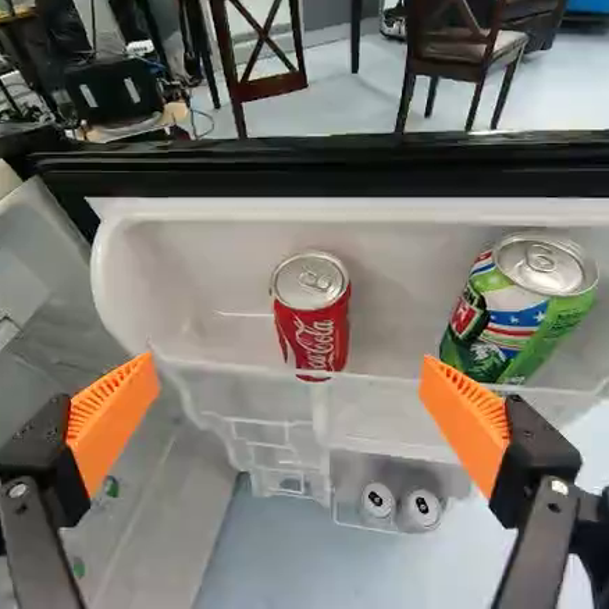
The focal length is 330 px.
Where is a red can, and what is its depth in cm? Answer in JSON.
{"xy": [310, 331], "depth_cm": 22.5}
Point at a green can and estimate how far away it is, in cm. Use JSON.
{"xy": [520, 312], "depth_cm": 18.7}
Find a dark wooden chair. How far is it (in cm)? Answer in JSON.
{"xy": [465, 50], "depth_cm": 139.0}
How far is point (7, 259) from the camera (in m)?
0.32
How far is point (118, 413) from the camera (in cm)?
14.0
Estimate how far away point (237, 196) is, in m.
0.23
